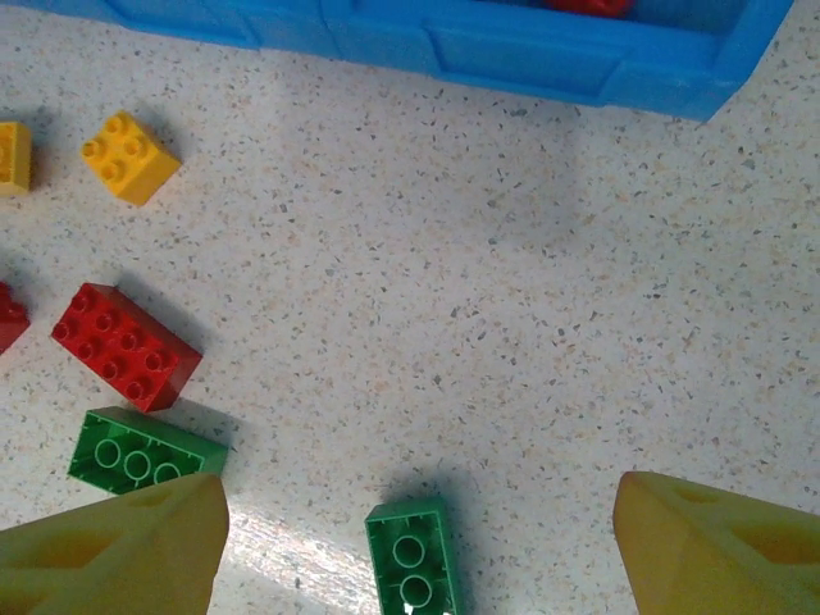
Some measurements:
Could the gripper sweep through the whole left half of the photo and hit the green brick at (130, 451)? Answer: Yes.
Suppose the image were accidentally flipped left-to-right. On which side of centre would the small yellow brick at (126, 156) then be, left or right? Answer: Right.
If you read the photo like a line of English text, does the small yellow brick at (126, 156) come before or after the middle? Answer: Before.
